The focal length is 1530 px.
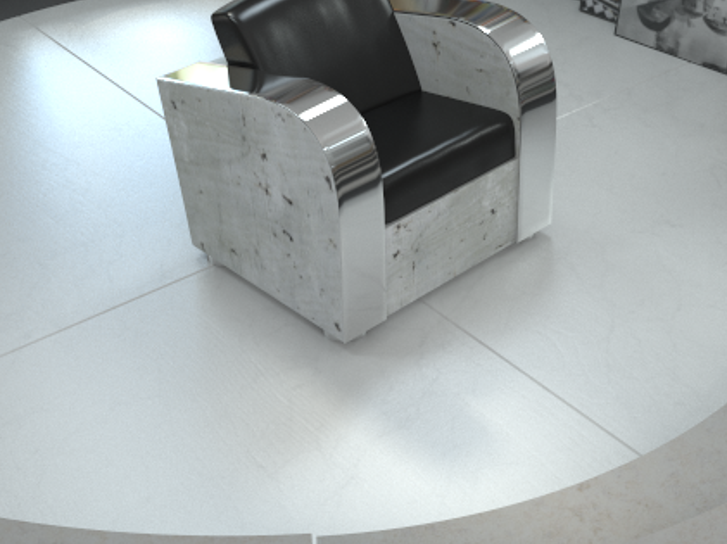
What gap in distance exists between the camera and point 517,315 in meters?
4.15

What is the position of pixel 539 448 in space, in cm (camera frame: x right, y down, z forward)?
(43, 43, 370)

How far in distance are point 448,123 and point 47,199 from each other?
1.30 meters

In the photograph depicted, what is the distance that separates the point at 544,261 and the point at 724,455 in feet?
3.58

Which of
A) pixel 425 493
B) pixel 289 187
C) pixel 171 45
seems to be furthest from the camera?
pixel 171 45

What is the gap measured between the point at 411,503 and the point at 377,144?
3.38 feet

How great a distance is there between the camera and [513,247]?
442cm

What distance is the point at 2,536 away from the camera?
278 cm

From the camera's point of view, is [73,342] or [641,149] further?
[641,149]

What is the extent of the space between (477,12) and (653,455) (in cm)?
142

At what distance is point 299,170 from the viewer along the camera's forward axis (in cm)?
383

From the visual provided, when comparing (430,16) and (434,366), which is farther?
(430,16)

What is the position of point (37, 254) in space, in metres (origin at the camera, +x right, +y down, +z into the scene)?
(-0.92, -0.05, 4.44)

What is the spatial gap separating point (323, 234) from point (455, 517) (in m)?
0.81

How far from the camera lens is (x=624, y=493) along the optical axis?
130 inches

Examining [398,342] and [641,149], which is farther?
[641,149]

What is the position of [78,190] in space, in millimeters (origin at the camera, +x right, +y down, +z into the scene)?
(-859, -247, 4725)

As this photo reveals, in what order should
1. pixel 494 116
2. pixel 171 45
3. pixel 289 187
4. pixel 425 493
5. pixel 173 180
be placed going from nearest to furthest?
1. pixel 425 493
2. pixel 289 187
3. pixel 494 116
4. pixel 173 180
5. pixel 171 45

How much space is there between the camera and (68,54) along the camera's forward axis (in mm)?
5483

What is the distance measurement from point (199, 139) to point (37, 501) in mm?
1074

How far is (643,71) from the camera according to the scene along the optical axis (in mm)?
5309

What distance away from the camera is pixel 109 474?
12.1 ft

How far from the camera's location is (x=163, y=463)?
3700 millimetres
